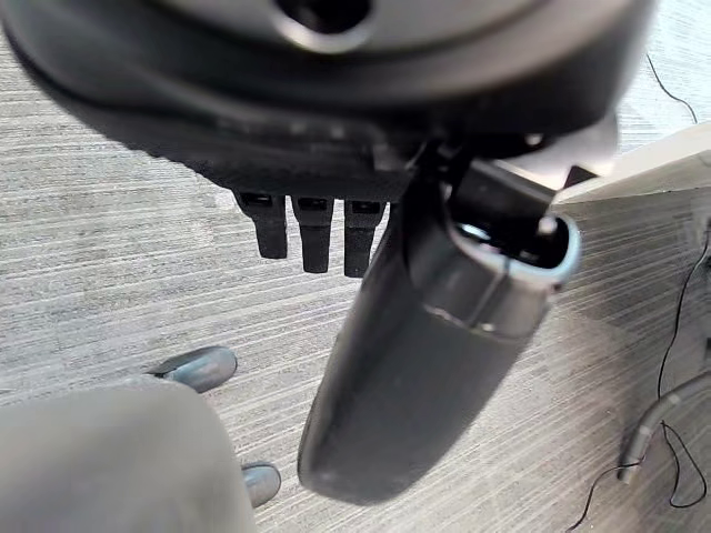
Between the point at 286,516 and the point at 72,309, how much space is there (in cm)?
47.7

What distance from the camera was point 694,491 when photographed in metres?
1.015

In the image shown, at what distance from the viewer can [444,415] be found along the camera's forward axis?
0.061m

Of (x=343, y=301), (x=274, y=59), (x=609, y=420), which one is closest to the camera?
(x=274, y=59)

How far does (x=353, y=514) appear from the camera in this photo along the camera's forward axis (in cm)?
62.8

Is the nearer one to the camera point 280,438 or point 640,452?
point 280,438

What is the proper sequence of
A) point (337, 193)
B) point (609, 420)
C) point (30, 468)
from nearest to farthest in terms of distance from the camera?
1. point (337, 193)
2. point (30, 468)
3. point (609, 420)

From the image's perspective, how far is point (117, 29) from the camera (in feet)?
0.127

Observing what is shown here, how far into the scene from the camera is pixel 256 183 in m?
0.081

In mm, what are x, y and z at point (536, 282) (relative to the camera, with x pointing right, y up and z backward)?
(24, -1, -49)

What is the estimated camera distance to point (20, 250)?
1.518 ft

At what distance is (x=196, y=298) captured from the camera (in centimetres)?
55.3

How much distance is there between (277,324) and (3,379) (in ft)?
1.201

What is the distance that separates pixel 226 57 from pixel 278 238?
0.344 ft

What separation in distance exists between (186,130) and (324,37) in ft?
0.084

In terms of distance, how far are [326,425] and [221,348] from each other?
52.3 centimetres

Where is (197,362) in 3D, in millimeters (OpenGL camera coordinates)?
(-261, -125, -506)

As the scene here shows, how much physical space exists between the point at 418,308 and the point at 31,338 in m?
0.628

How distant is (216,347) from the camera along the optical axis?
0.536 metres

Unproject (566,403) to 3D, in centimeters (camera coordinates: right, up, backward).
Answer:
(50.0, -31.9, -86.0)

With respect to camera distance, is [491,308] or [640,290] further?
[640,290]

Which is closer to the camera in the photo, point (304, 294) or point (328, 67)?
point (328, 67)

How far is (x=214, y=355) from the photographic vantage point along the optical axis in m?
0.524
